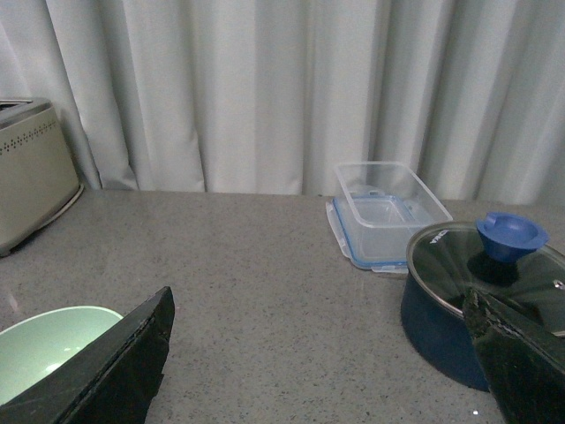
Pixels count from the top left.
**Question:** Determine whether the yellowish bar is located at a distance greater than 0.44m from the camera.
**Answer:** I can't tell, because I don't see any yellowish bar.

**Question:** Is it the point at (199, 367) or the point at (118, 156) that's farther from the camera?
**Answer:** The point at (118, 156)

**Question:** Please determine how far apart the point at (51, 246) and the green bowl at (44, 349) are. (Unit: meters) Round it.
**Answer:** 0.26m

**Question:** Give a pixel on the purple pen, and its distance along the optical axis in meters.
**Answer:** I can't tell, because I don't see any purple pen.

